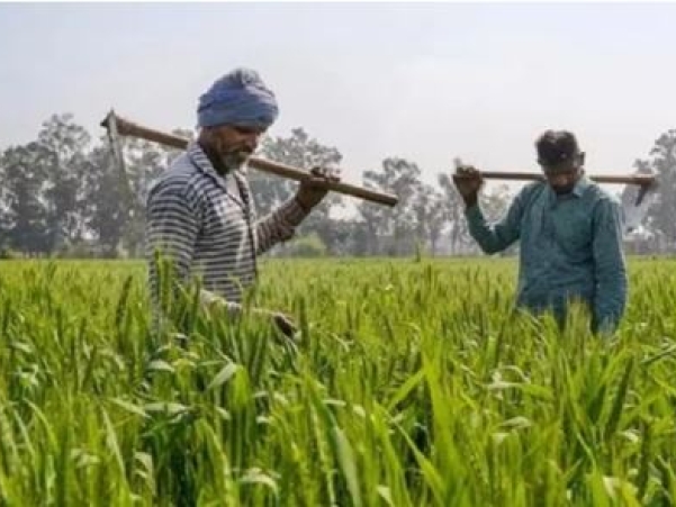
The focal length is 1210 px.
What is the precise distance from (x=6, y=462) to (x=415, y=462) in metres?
0.69

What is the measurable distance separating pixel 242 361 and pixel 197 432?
55 centimetres

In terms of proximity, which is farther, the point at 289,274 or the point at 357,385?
the point at 289,274

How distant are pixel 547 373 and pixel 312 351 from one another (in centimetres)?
48

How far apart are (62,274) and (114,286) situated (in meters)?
1.46

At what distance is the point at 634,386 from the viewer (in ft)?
7.51

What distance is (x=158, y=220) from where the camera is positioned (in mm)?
3024

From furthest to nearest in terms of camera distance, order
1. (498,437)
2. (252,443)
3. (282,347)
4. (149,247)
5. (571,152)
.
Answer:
(571,152) → (149,247) → (282,347) → (252,443) → (498,437)

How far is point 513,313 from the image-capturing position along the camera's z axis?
123 inches

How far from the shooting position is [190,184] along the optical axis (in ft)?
10.0

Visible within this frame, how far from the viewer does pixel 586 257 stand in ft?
14.0

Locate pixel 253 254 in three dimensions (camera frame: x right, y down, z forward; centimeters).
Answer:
(-23, 0, 330)

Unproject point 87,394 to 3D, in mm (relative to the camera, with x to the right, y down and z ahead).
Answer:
(-364, 204, 1760)

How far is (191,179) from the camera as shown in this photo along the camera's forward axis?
3063 millimetres

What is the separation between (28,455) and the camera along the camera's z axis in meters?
1.53

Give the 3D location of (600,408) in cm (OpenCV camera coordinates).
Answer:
(41, 24, 190)

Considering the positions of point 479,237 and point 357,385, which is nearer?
point 357,385

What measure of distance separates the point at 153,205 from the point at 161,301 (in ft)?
2.65

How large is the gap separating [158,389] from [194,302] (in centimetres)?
39

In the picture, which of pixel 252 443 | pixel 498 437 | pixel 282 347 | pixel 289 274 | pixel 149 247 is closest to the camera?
pixel 498 437

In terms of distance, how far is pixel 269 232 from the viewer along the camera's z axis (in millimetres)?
3587

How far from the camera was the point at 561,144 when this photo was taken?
413 cm

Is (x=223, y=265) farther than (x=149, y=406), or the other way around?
(x=223, y=265)
